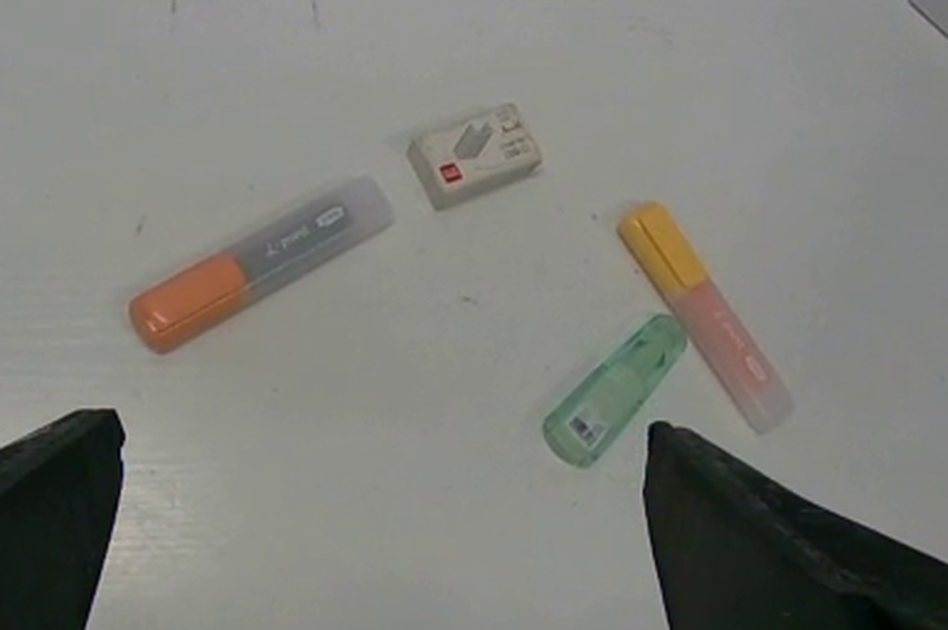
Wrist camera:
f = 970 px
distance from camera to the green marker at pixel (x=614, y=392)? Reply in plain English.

That's 41.9 centimetres.

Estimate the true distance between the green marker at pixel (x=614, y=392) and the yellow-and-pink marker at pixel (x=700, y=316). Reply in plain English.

Around 6.0 centimetres.

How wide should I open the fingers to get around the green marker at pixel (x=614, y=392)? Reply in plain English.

About 2.6 centimetres.

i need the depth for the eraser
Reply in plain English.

I'd estimate 43.0 centimetres.

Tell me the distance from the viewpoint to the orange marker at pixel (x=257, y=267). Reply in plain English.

Approximately 39.2 centimetres.

